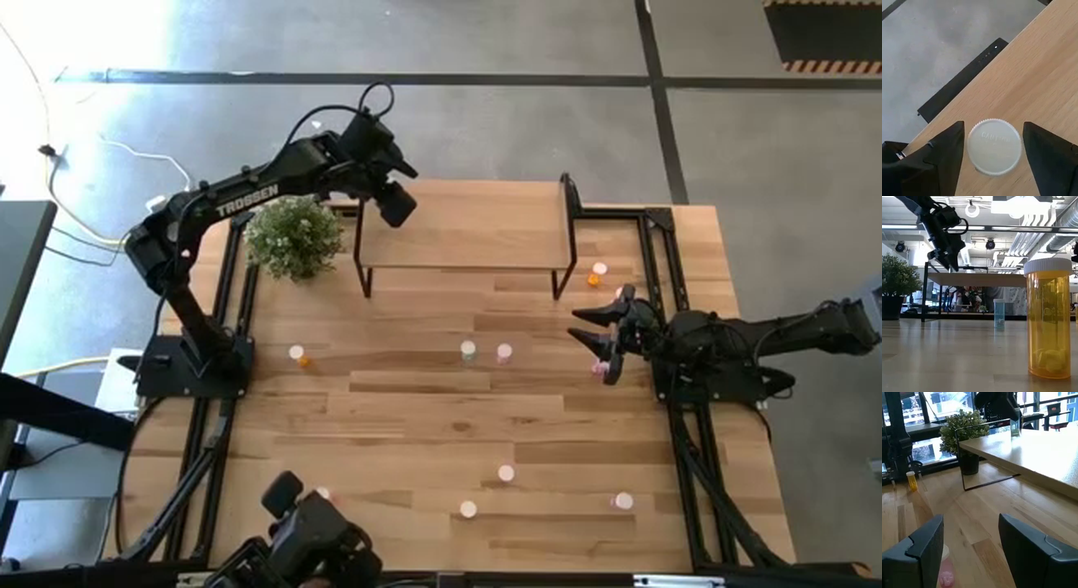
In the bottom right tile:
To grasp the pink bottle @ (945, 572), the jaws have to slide left.
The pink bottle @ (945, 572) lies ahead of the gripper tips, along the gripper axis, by 123 mm.
